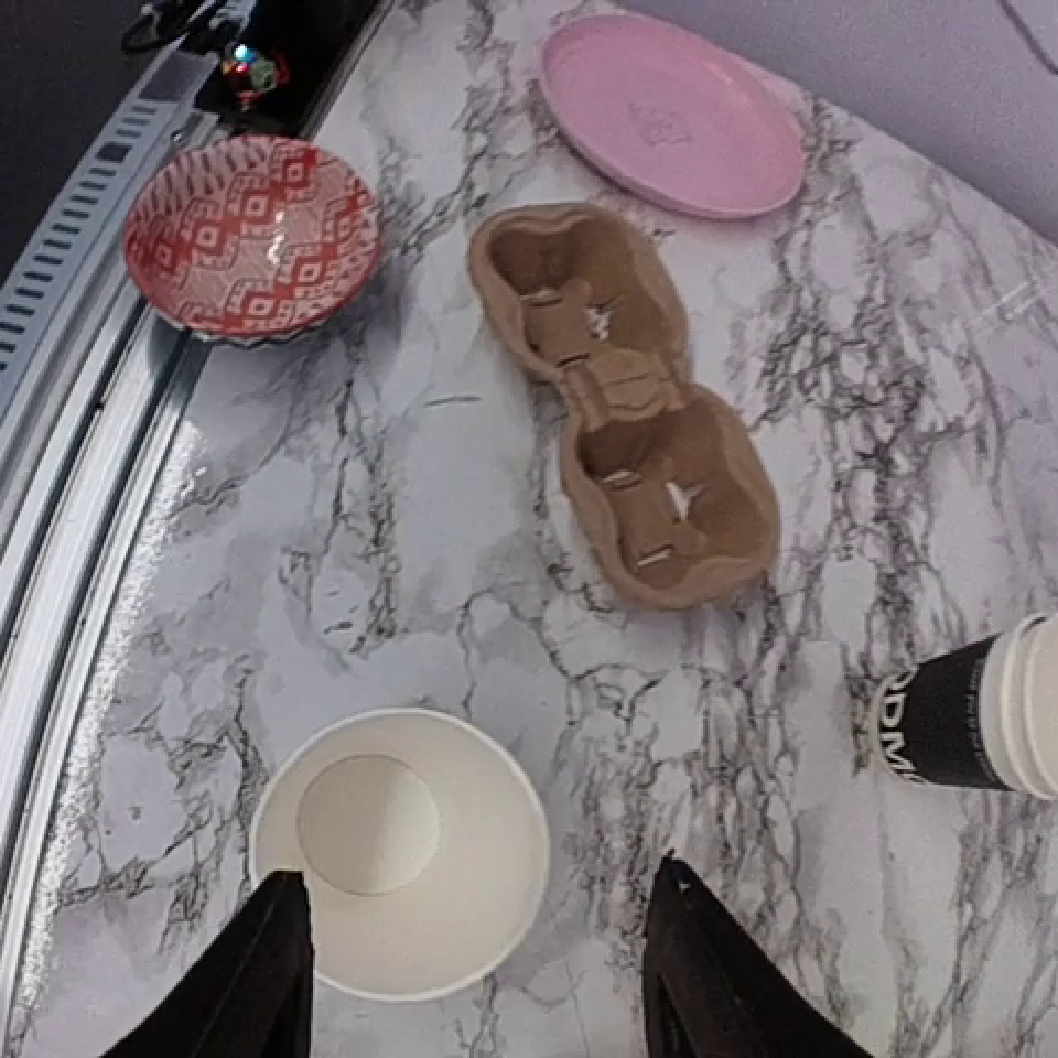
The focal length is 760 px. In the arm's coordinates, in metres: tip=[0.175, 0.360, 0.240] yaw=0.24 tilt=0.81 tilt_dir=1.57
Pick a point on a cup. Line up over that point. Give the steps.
Cup: pixel (1021, 710)
Spot straight below the gripper: (357, 823)
Offset right in the image ≈ 0.262 m
Offset up in the image ≈ 0.023 m
Image right, in the arm's axes = (cos(yaw), sin(yaw)) = (cos(0.24), sin(0.24)) = (0.971, 0.238)
Image up, in the arm's axes = (-sin(yaw), cos(yaw)) = (-0.238, 0.971)
Move = offset right × image right + offset up × image up = 0.262 × (0.971, 0.238) + 0.023 × (-0.238, 0.971) = (0.249, 0.085) m
Goal = tip + move = (0.175, 0.360) + (0.249, 0.085) = (0.424, 0.445) m
Length of the move = √(0.249² + 0.085²) = 0.263 m
Lined up to begin with (within 0.02 m)? 0.263 ≥ 0.02, so no
